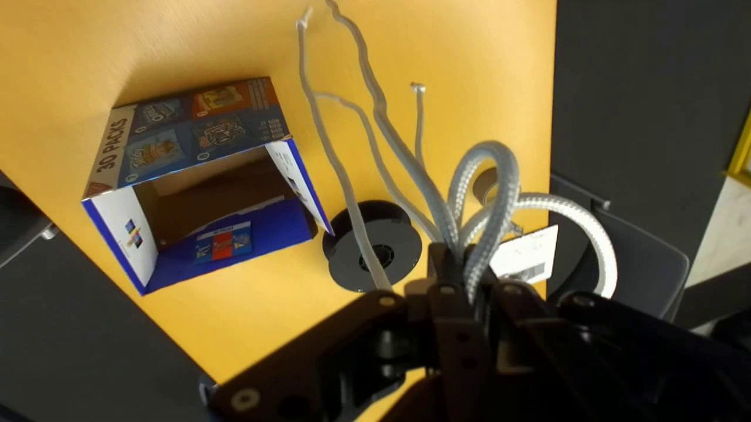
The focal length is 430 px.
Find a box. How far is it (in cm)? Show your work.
Position in the image: (199, 129)
Endpoints: (89, 214), (296, 146)
Size in the image = sqrt((296 - 89)**2 + (214 - 146)**2) = 218 px
True size ~ 24.7 cm
Distance = focal length * true size / size in the image = 430 * 24.7 / 218 = 48.7 cm
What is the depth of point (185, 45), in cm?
61.1
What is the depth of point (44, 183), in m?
0.67
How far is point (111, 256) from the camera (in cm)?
77.9
